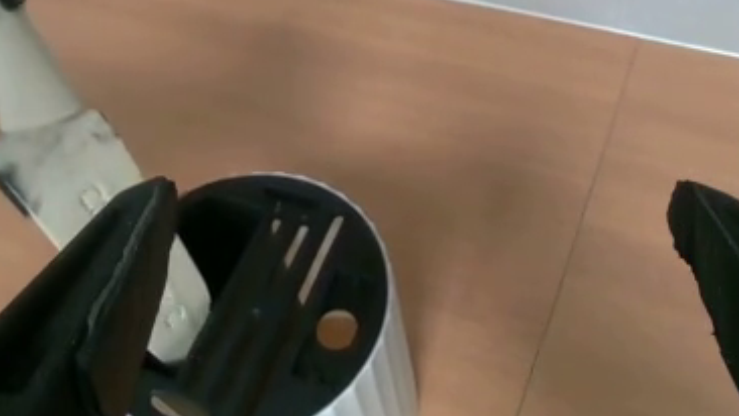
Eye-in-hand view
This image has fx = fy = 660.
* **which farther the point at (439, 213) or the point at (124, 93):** the point at (124, 93)
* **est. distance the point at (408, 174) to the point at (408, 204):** 4 centimetres
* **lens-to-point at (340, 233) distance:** 33 centimetres
